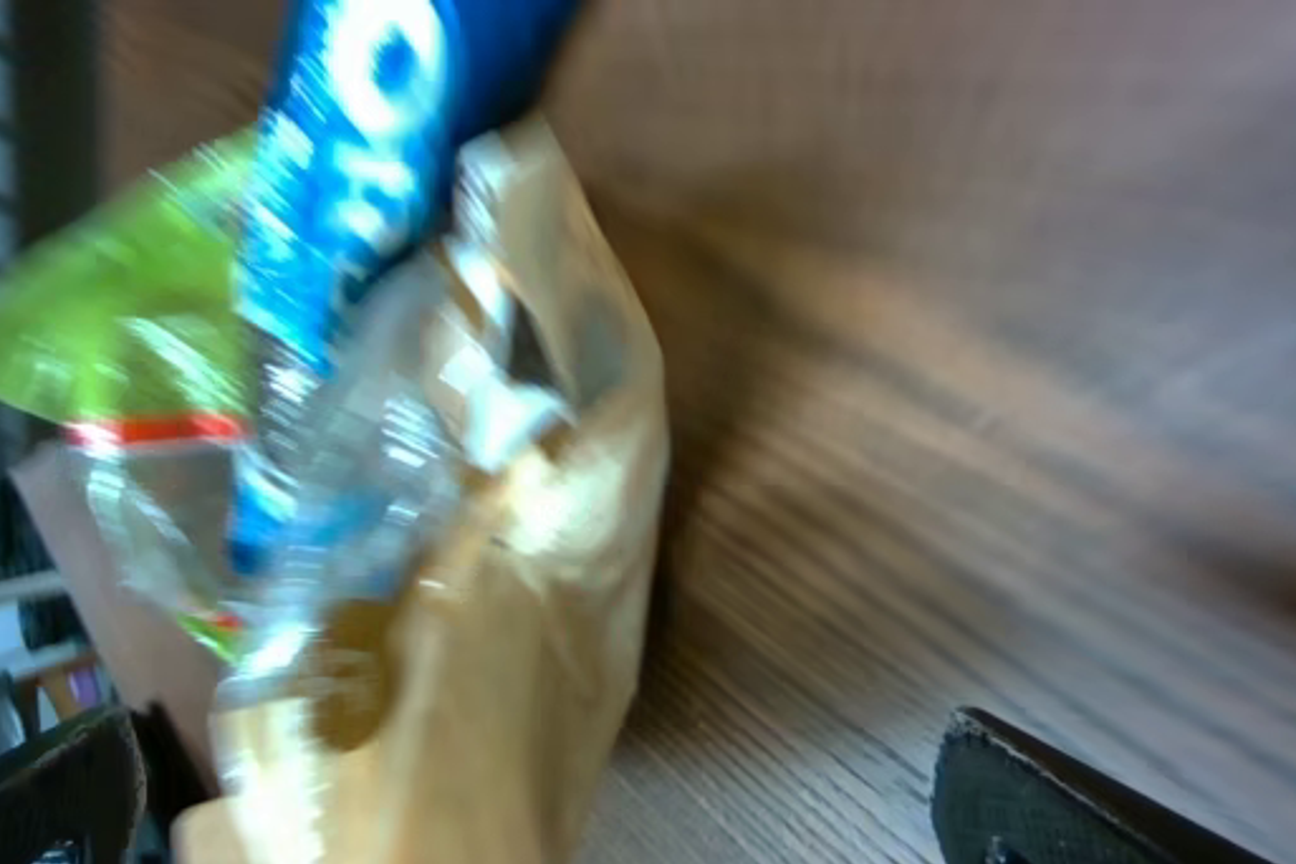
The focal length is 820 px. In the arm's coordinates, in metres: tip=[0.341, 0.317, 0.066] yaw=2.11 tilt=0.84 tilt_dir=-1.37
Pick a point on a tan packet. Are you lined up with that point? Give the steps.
Tan packet: pixel (529, 607)
Spot straight below the gripper: (839, 597)
Error right in the image ≈ -0.041 m
Error up in the image ≈ -0.004 m
Image right, in the arm's axes = (cos(yaw), sin(yaw)) = (cos(2.11), sin(2.11)) = (-0.513, 0.858)
Image up, in the arm's axes = (-sin(yaw), cos(yaw)) = (-0.858, -0.513)
Move = error right × image right + error up × image up = -0.041 × (-0.513, 0.858) + (-0.004) × (-0.858, -0.513) = (0.024, -0.033) m
Goal = tip + move = (0.341, 0.317) + (0.024, -0.033) = (0.365, 0.284) m
Length of the move = √(0.024² + (-0.033)²) = 0.041 m
Lined up (within 0.02 m)? 0.041 ≥ 0.02, so no
